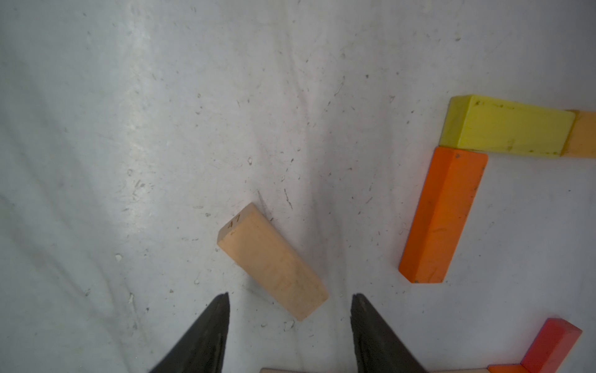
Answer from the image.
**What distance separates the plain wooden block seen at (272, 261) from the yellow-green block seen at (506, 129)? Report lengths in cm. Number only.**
16.3

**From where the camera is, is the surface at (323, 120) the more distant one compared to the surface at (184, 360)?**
yes

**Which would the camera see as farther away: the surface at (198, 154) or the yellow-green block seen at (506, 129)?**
yellow-green block seen at (506, 129)

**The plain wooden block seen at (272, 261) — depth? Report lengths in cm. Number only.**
11.8

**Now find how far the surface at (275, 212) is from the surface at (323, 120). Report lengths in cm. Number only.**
5.7

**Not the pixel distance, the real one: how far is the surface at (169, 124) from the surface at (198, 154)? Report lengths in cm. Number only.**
1.8

